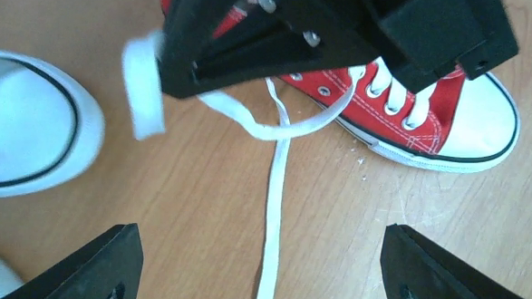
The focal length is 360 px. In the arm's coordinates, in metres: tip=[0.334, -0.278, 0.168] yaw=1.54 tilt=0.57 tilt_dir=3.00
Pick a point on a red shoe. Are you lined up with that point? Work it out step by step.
Red shoe: at (459, 126)
Where the gripper would land: (246, 196)
Gap right in the image ≈ 0.129 m
Gap up in the image ≈ 0.045 m
Image right, in the arm's axes = (cos(yaw), sin(yaw)) = (cos(1.54), sin(1.54)) = (0.031, 1.000)
Image up, in the arm's axes = (-sin(yaw), cos(yaw)) = (-1.000, 0.031)
Move = gap right · image right + gap up · image up = 0.129 · (0.031, 1.000) + 0.045 · (-1.000, 0.031) = (-0.041, 0.130) m
New position = tip + move = (0.334, -0.278) + (-0.041, 0.130) = (0.293, -0.148) m
Distance to move = √((-0.041)² + 0.130²) = 0.136 m
Lined up (within 0.02 m)? 0.136 ≥ 0.02, so no
